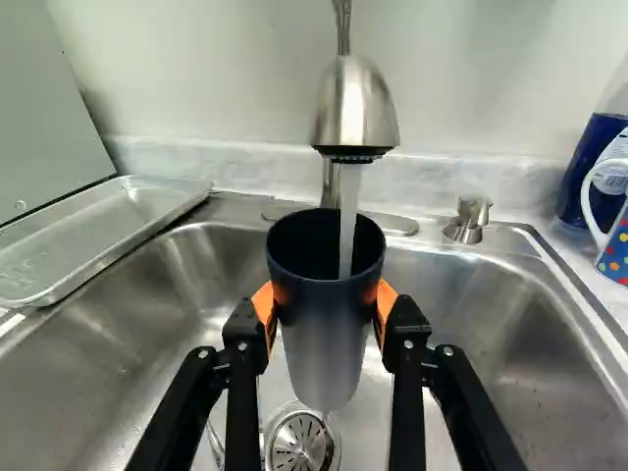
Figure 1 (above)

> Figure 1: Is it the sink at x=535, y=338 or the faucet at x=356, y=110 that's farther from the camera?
I think the sink.
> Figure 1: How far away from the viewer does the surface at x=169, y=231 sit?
It's about 15 inches away.
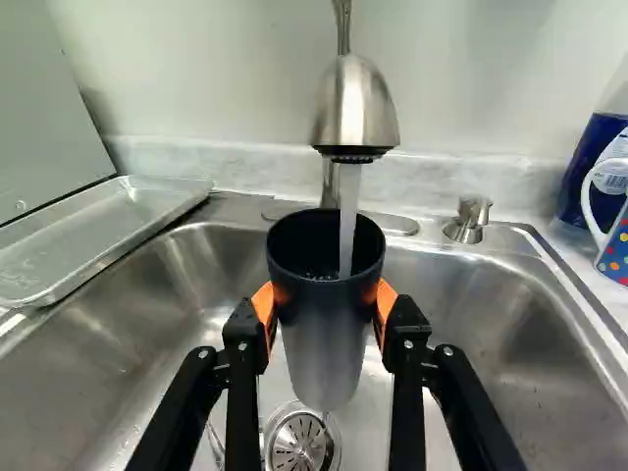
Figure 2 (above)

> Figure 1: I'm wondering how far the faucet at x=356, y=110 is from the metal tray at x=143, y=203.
It comes to 20 inches.
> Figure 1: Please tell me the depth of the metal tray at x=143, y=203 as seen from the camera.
I'd say 18 inches.
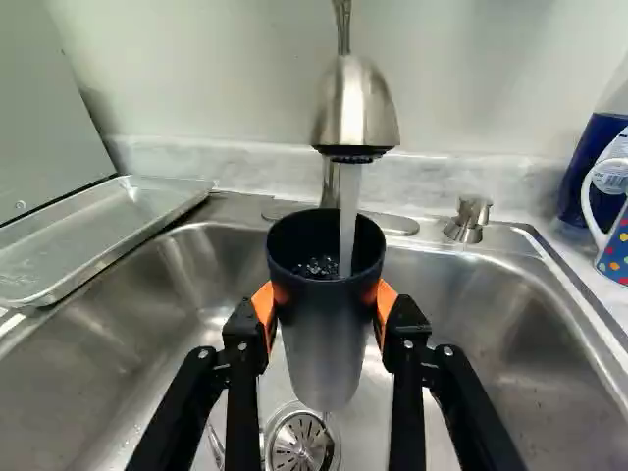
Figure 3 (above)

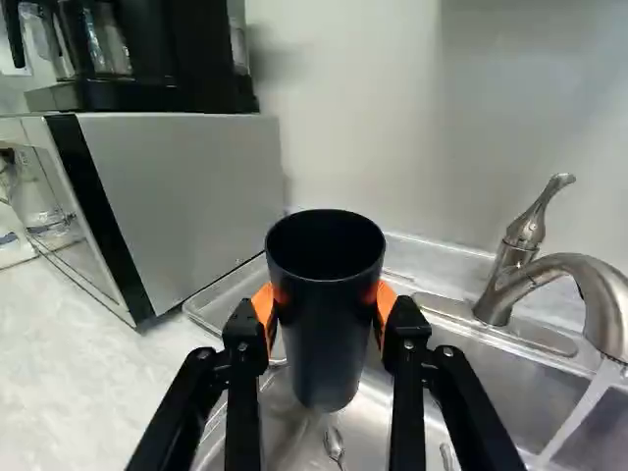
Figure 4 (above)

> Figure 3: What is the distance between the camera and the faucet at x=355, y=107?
Its depth is about 5 inches.
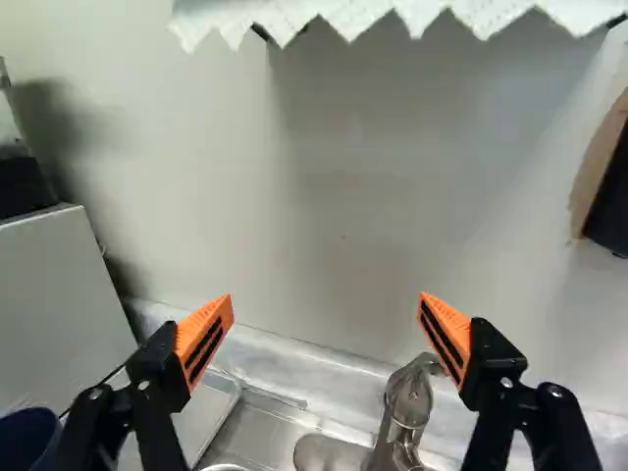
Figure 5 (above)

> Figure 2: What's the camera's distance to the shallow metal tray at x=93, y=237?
The depth is 14 inches.
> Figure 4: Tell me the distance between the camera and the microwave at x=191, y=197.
Somewhere near 15 inches.
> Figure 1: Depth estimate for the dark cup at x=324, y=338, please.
It's about 5 inches away.
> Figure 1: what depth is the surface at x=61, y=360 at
Around 10 inches.
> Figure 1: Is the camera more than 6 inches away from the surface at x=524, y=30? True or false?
True
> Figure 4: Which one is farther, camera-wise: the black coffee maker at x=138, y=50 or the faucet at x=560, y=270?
The black coffee maker is the more distant one.
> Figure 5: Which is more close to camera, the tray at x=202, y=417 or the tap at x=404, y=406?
The tap is in front.
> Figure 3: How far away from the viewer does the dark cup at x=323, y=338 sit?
Close to 5 inches.
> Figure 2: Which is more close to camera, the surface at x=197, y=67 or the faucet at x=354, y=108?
The faucet at x=354, y=108, I think.
